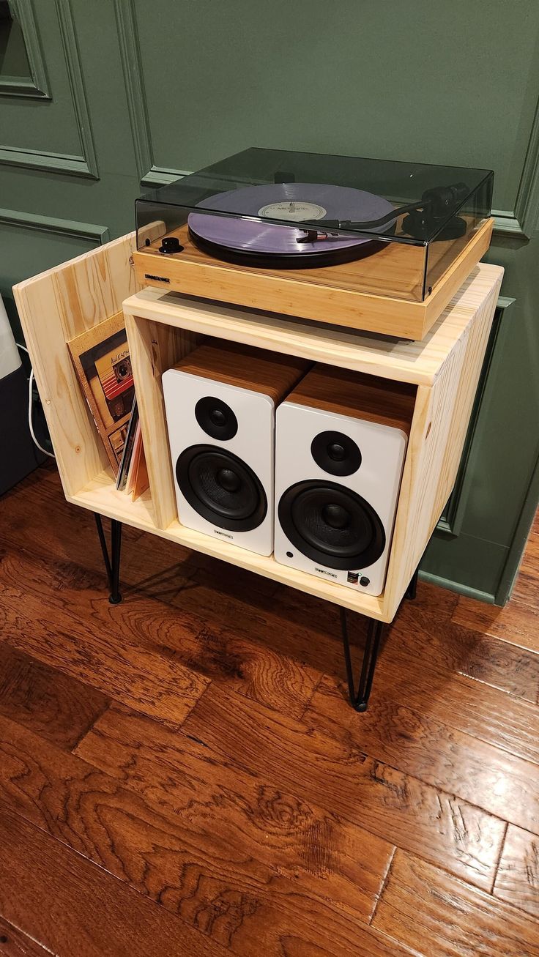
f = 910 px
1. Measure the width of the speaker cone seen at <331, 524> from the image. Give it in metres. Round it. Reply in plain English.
Somewhere near 0.1 meters.
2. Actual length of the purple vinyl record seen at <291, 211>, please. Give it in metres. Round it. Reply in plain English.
I'd put the purple vinyl record seen at <291, 211> at 0.3 meters.
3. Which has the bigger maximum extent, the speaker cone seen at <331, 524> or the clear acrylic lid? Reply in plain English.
The clear acrylic lid is bigger.
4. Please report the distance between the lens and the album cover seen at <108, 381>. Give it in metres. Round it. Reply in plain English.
Around 1.5 meters.
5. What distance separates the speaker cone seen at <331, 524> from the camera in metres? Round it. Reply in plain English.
Maybe 1.3 meters.
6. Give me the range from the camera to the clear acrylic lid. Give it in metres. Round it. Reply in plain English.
About 1.3 meters from the camera.
